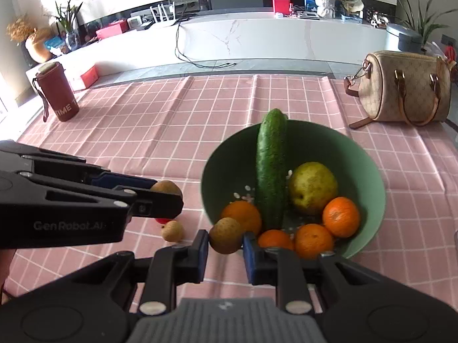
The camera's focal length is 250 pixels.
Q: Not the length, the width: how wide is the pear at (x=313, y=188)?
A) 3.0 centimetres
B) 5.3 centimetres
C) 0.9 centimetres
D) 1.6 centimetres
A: B
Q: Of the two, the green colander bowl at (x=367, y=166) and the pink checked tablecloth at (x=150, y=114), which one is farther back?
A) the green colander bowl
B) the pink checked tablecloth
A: B
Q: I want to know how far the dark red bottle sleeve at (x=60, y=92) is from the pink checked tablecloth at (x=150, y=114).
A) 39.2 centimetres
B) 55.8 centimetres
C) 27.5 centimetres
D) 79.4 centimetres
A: C
